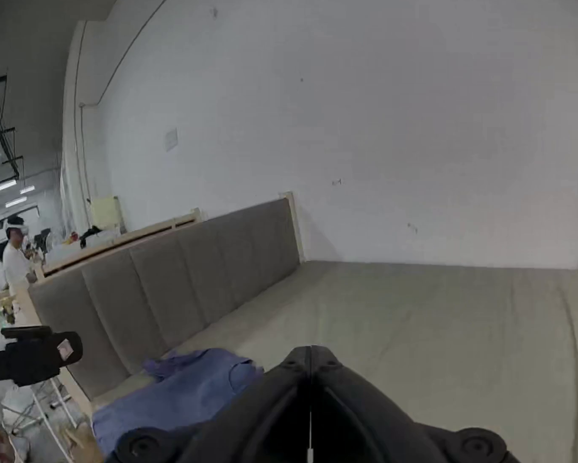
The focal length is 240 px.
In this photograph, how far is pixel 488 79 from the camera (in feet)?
1.918

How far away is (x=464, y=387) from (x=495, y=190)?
0.761 m

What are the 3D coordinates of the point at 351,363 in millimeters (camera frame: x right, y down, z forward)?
(144, 311, 500)

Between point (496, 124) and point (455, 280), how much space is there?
2.077 feet

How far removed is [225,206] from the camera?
5.233ft

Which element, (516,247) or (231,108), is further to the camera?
(231,108)

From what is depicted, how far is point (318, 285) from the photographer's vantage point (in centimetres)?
97.5

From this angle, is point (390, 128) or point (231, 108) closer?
point (390, 128)

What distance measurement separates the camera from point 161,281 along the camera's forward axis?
27.03 inches

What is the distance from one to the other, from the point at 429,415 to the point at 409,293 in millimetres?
497

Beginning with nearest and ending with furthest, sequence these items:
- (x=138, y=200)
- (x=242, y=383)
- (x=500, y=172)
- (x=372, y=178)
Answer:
1. (x=242, y=383)
2. (x=500, y=172)
3. (x=372, y=178)
4. (x=138, y=200)

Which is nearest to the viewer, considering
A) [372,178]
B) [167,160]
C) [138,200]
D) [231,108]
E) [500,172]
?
[500,172]

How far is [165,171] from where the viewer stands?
6.431ft

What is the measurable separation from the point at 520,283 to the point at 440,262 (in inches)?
14.63

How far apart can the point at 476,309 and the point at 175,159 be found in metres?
2.138

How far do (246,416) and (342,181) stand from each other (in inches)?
43.43

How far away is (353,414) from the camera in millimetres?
57

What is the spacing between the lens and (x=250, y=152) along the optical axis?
1357 mm

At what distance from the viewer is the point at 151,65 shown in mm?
1762

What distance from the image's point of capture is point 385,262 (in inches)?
41.72

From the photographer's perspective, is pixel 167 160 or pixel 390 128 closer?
pixel 390 128

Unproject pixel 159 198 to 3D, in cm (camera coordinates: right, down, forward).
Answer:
(-126.8, -33.3, 214.4)

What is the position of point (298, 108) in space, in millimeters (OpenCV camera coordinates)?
(36, -615, 1113)
